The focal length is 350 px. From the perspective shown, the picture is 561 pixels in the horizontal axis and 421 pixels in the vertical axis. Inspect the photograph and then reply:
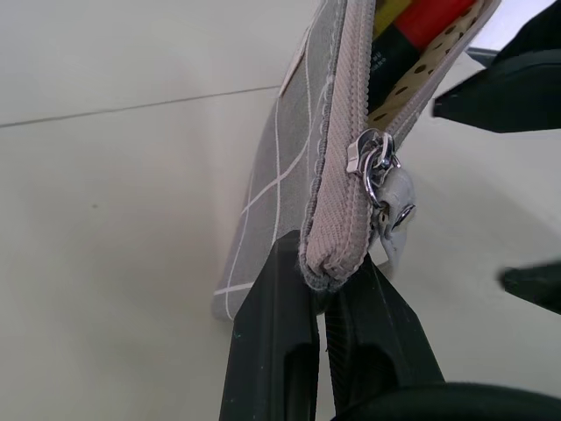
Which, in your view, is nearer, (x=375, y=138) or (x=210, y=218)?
(x=375, y=138)

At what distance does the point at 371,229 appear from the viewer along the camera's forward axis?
68 millimetres

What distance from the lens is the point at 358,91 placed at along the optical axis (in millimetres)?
78

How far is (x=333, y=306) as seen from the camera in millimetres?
68

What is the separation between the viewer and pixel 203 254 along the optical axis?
185 mm

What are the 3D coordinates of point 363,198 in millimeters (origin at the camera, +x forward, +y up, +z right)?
(67, 3, 16)

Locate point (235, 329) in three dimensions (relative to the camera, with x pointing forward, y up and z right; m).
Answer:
(0.063, -0.022, -0.008)

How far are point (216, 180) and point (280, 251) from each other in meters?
0.157

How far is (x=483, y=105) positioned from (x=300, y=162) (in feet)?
0.239

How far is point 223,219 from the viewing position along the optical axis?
0.672 ft

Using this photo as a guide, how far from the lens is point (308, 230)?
70 mm

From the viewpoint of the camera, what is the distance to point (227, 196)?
21.8 centimetres

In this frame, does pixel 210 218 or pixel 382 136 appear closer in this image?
pixel 382 136

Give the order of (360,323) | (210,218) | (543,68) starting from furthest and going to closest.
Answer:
(210,218), (543,68), (360,323)

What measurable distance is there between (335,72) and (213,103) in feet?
0.684

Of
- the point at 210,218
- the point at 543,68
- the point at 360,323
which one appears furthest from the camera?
the point at 210,218

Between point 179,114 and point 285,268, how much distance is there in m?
0.216

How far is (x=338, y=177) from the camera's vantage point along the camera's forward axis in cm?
7.1

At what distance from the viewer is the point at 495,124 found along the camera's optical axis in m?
0.135

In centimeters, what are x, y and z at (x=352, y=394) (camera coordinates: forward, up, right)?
(6.4, -3.4, 1.3)

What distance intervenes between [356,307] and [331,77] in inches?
2.15

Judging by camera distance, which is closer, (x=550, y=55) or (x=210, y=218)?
(x=550, y=55)
